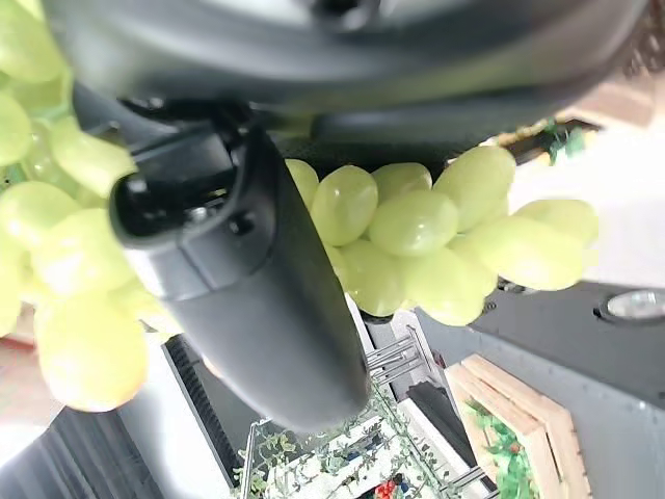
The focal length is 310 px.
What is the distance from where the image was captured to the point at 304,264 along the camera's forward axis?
0.060 metres

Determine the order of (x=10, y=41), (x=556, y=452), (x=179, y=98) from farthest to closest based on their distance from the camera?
(x=556, y=452), (x=10, y=41), (x=179, y=98)

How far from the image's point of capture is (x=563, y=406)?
28.40 inches

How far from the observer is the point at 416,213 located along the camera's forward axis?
9.6 cm

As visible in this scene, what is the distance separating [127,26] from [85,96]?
21 mm

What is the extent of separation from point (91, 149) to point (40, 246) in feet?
0.099

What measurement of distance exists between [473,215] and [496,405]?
0.893m

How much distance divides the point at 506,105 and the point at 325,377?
0.062 meters

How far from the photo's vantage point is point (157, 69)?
0.043m

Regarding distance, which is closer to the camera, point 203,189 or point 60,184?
point 203,189

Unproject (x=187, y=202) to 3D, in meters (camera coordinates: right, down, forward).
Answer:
(-0.025, -0.009, 0.054)

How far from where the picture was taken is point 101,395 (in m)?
0.080

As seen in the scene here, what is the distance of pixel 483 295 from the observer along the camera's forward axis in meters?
0.101

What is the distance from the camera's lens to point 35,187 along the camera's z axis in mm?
88

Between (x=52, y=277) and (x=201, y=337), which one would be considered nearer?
(x=201, y=337)

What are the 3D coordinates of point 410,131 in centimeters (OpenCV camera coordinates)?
(1.6, -2.4, 6.1)

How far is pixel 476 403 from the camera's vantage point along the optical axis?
928 millimetres

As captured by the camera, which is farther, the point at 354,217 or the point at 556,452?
the point at 556,452

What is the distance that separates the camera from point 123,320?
0.089 meters

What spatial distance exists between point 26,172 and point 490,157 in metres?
0.144

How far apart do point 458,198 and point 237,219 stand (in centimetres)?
7.9

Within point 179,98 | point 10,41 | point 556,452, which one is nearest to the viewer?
point 179,98

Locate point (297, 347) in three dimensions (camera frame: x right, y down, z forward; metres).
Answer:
(-0.007, 0.018, 0.062)
